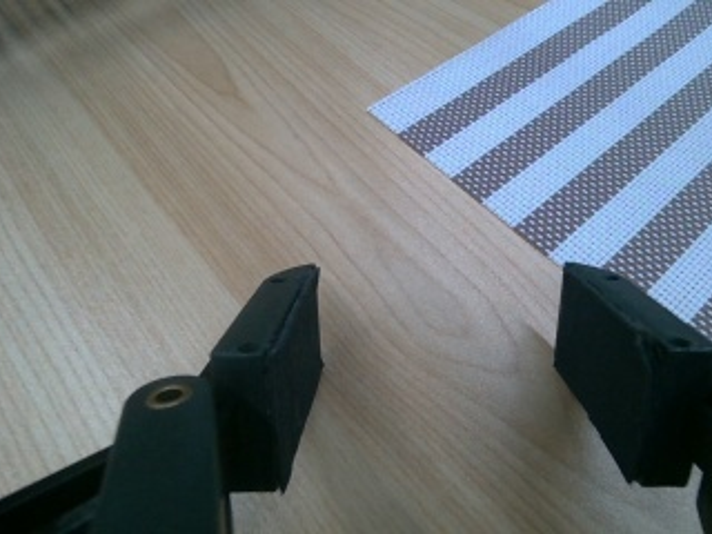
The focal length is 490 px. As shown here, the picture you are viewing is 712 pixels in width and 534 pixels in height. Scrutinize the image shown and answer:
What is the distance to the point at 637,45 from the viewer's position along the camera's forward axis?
0.512ft

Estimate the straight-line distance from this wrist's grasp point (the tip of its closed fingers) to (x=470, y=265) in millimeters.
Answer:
13

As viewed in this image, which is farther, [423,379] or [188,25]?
[188,25]

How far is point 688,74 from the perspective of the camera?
147 mm

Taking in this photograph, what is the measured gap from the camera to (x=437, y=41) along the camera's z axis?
0.537 feet

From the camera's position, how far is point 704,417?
0.06 meters

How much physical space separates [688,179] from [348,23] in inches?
4.82

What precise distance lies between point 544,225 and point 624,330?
2.31 inches

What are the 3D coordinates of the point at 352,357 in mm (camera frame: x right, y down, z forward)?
(0, 20, 107)

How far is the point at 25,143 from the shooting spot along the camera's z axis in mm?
150

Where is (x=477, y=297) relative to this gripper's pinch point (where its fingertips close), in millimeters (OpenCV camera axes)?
(10, 1, 1)

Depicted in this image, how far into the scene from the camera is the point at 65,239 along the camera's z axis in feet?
0.43

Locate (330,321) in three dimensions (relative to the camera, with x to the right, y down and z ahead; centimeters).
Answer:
(-0.6, 1.3, 11.2)

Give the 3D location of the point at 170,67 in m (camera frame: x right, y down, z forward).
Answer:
(-0.061, -0.066, 0.165)

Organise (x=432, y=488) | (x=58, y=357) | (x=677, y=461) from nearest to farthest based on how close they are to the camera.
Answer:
1. (x=677, y=461)
2. (x=432, y=488)
3. (x=58, y=357)

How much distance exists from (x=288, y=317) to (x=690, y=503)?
0.08 m

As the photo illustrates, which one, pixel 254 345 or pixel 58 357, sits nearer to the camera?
pixel 254 345

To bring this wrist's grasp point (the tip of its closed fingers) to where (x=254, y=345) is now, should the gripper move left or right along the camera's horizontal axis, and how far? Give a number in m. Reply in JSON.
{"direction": "left", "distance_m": 0.033}

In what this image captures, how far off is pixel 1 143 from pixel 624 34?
202 mm

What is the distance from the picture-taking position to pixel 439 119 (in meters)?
0.14

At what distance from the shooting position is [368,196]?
0.428 feet

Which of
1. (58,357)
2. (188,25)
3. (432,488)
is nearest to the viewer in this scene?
(432,488)

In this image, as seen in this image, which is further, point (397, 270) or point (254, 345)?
point (397, 270)

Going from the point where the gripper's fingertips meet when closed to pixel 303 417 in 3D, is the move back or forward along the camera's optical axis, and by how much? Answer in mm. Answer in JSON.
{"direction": "back", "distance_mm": 31}

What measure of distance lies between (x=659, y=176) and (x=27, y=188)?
6.87 inches

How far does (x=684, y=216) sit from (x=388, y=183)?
7.9 cm

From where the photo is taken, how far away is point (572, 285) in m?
0.08
